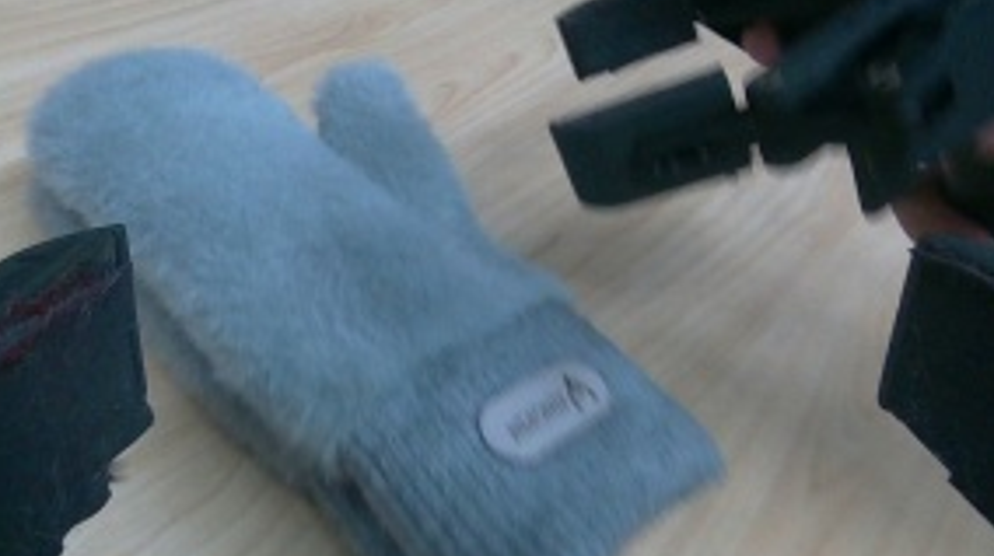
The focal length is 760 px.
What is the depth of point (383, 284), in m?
0.195
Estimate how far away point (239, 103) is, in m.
0.231
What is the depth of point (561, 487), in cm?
16.3
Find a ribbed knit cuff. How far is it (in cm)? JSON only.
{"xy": [519, 459], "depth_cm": 16.6}
